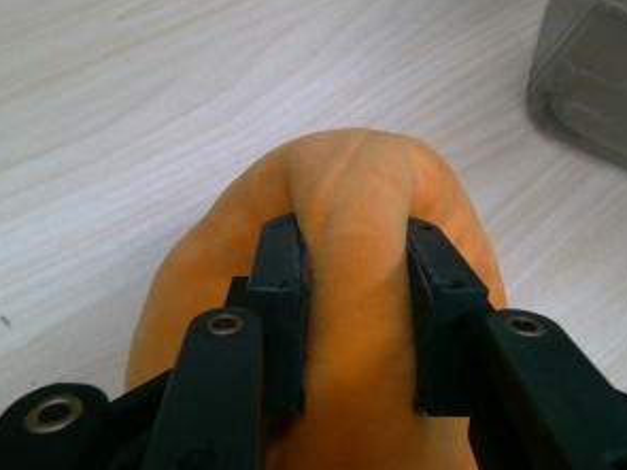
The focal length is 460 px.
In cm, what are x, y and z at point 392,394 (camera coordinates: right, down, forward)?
(1.4, 2.9, 8.4)

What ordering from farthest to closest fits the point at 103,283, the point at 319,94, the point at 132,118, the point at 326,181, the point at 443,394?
1. the point at 319,94
2. the point at 132,118
3. the point at 103,283
4. the point at 326,181
5. the point at 443,394

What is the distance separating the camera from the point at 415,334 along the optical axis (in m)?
0.087

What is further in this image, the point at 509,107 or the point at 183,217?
the point at 509,107

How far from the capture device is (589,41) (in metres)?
0.283

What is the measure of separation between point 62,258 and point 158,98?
92 mm

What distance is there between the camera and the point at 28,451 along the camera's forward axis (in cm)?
5.3

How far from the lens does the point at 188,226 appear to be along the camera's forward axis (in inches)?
8.45

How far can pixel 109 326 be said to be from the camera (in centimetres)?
19.5

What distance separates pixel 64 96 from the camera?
0.227 metres

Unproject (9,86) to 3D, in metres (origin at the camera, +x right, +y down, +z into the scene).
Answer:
(-0.151, -0.074, 0.225)

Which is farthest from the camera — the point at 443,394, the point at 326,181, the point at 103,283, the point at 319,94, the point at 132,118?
the point at 319,94

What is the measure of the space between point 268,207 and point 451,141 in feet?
0.508

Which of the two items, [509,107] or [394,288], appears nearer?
[394,288]

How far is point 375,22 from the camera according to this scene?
10.69 inches

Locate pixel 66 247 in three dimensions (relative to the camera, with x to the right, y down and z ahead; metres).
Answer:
(-0.110, 0.006, 0.204)

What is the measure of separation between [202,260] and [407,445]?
0.266 feet

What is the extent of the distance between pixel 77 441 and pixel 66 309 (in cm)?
16.0

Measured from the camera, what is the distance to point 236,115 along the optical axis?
0.779 feet

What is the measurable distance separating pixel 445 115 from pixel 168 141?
14.9 centimetres

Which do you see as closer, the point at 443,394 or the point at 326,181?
the point at 443,394

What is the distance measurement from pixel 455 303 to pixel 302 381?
0.030m

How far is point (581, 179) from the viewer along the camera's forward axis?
256 mm
